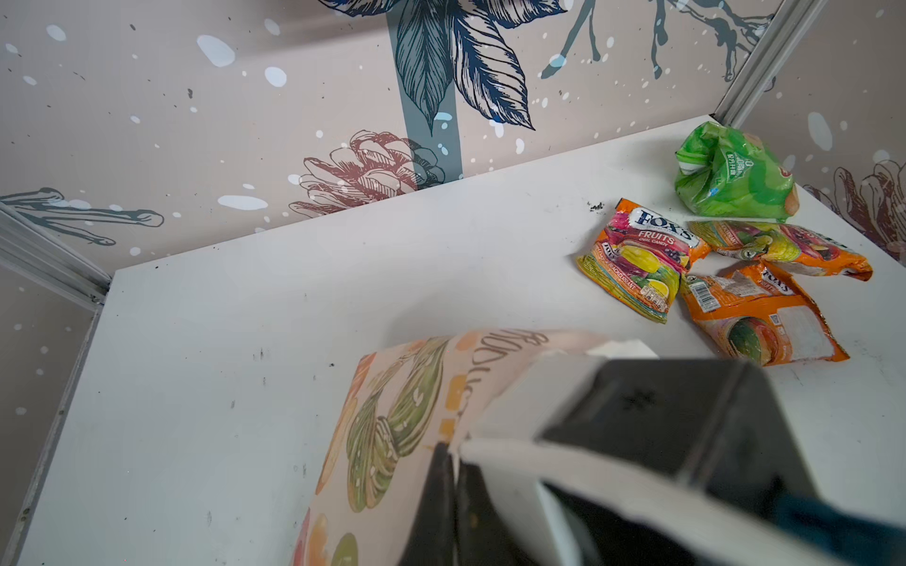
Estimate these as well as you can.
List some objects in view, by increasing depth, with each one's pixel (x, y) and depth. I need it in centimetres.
- orange candy bag: [758, 313], 36.8 cm
- orange candy bag: [799, 250], 37.2 cm
- green plastic bag: [725, 171], 42.4 cm
- orange candy bag: [640, 257], 42.4 cm

